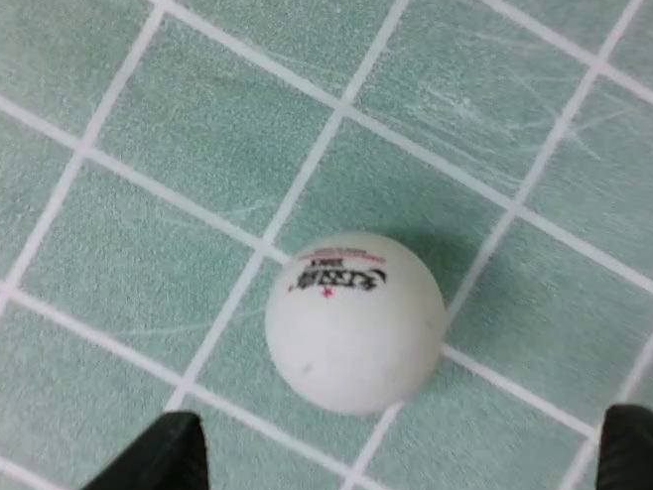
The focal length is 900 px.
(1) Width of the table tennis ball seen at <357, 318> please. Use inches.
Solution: around 1.5 inches
